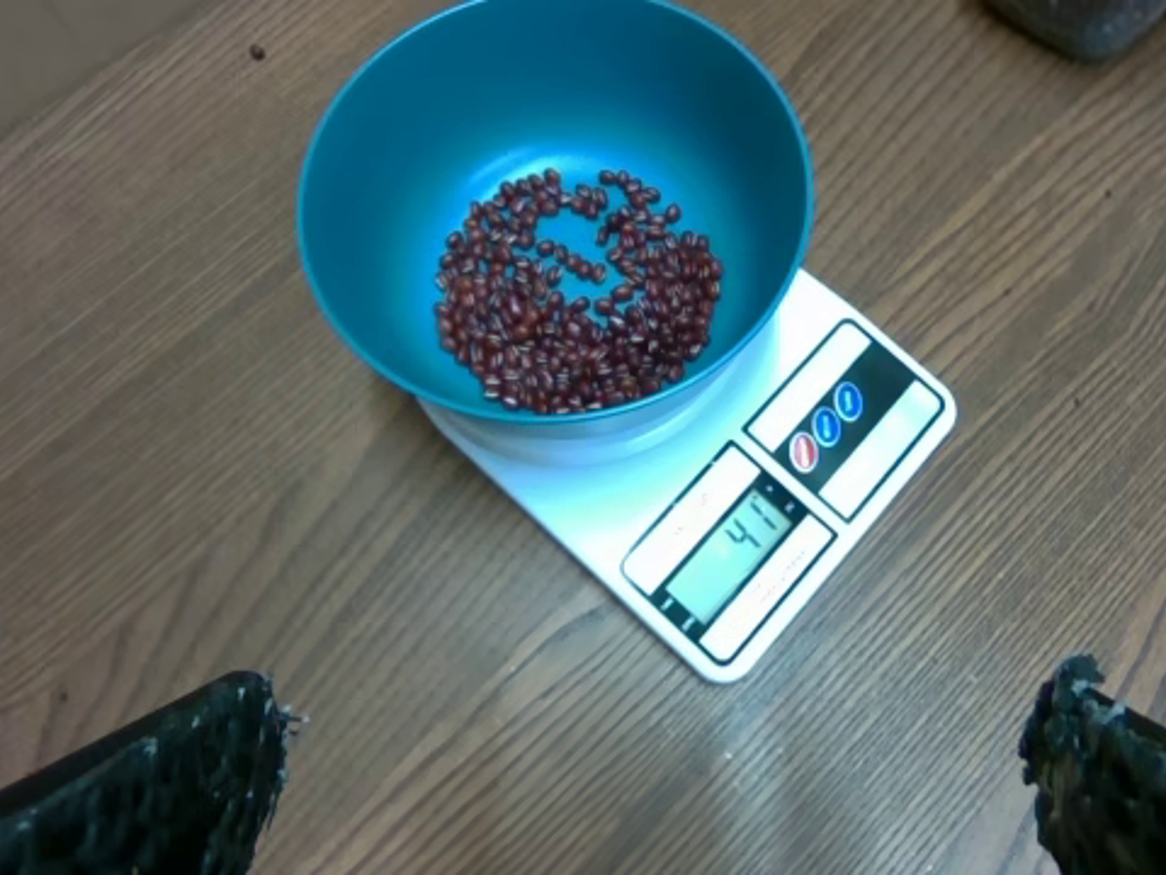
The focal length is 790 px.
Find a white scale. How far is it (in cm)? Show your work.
Location: (708, 497)
Edge pixels: (571, 553), (820, 283)
Size in pixels = sqrt((820 - 571)^2 + (553 - 283)^2) = 367 px
Actual size ≈ 15.1 cm
Distance = focal length * actual size / size in pixels = 790 * 15.1 / 367 = 32.5 cm
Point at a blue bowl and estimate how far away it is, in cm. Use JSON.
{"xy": [574, 86], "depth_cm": 31.3}
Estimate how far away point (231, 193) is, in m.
0.377
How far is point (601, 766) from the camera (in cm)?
29.2
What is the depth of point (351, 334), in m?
0.240
